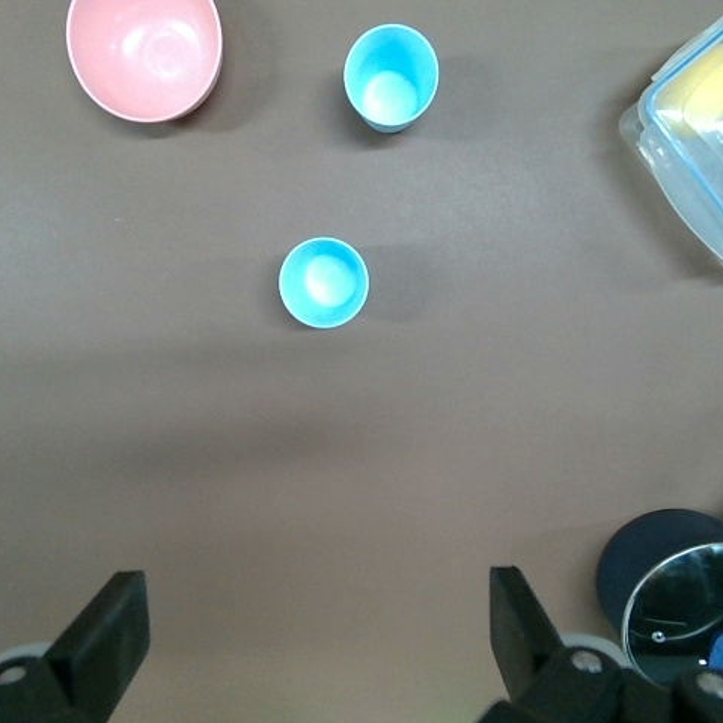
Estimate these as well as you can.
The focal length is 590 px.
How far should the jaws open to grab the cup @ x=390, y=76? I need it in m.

0.08 m

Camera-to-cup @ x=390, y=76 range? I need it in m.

0.54 m

